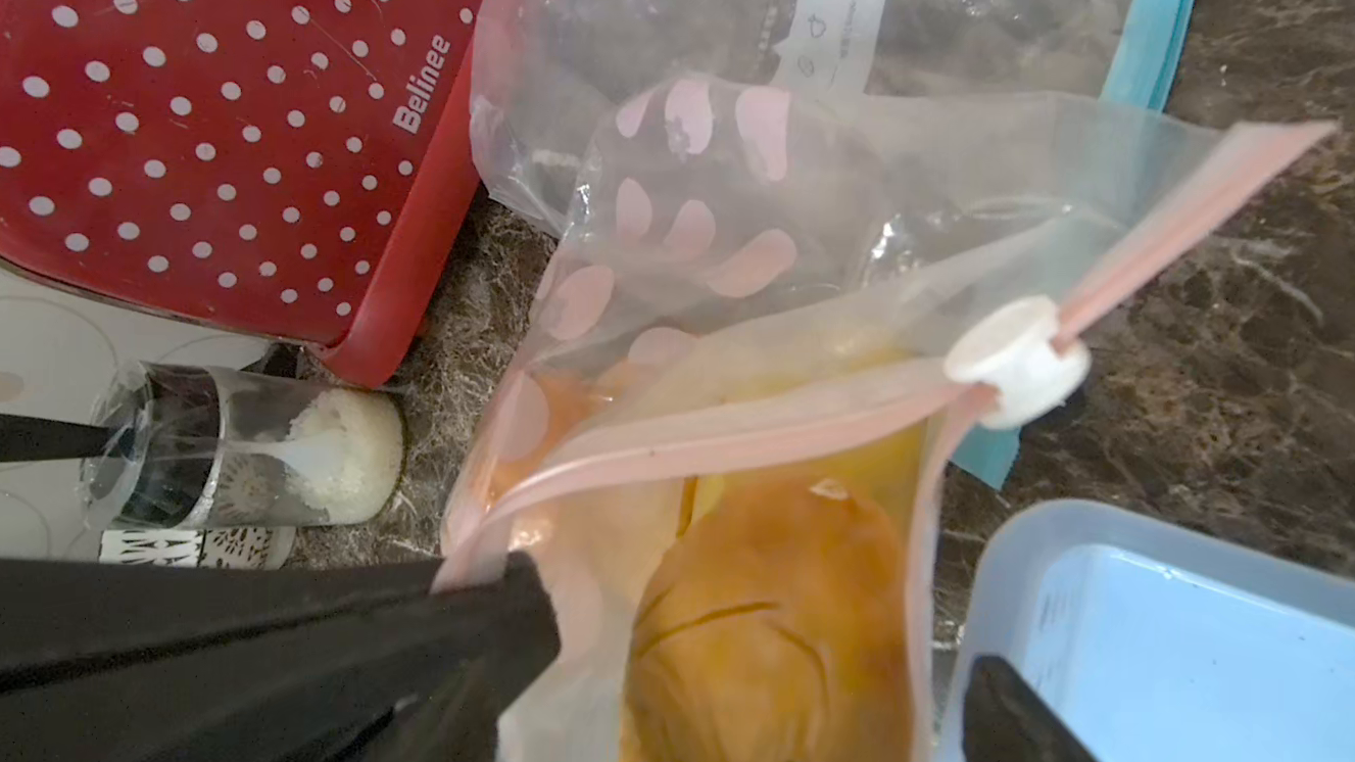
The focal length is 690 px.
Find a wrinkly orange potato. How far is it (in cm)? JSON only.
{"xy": [766, 717], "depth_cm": 9.7}
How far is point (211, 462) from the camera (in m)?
0.276
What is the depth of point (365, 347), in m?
0.330
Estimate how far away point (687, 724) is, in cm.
10.0
